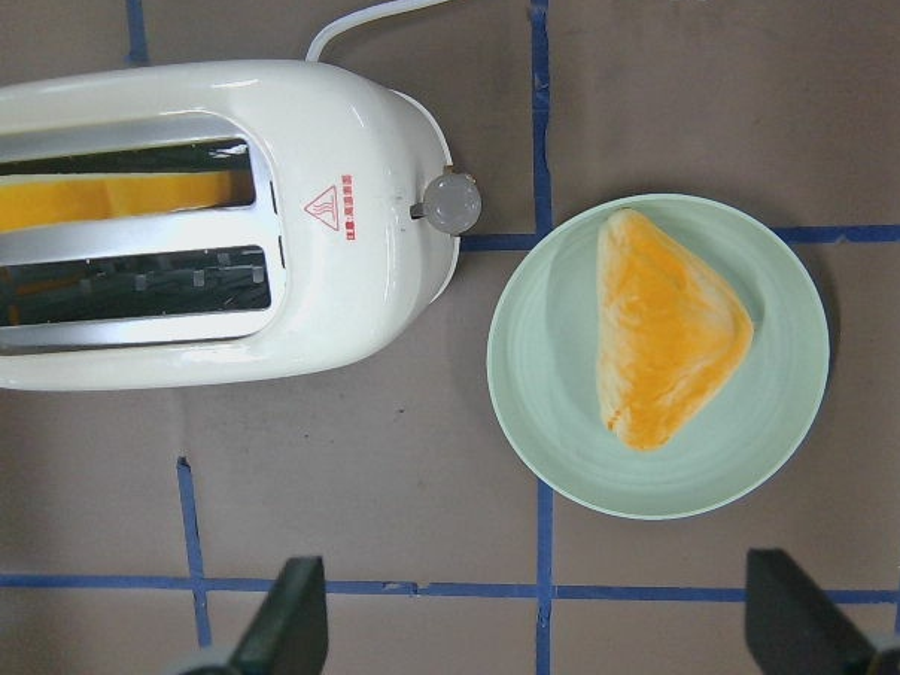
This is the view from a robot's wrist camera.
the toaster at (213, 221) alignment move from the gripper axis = Left: 0.118 metres, up: 0.083 metres.
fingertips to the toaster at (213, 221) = 0.191 metres.
